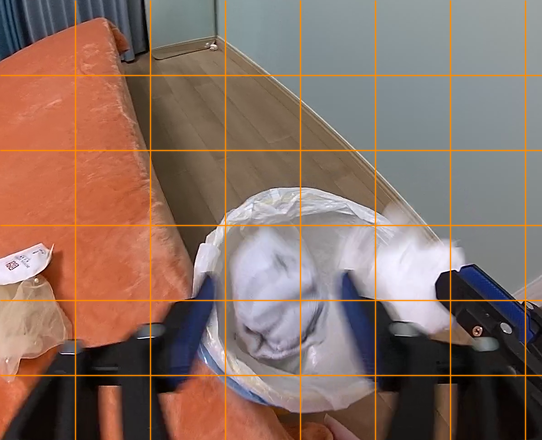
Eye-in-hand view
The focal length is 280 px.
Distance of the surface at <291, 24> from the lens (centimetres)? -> 104.7 cm
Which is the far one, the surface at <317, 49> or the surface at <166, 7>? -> the surface at <166, 7>
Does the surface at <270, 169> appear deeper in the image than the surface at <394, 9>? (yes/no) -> yes
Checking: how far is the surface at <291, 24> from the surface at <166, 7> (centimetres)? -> 101.2 cm
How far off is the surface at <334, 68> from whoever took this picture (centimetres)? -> 98.5 cm
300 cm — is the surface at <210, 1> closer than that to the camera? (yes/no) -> yes
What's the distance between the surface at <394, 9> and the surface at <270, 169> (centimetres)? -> 75.1 cm
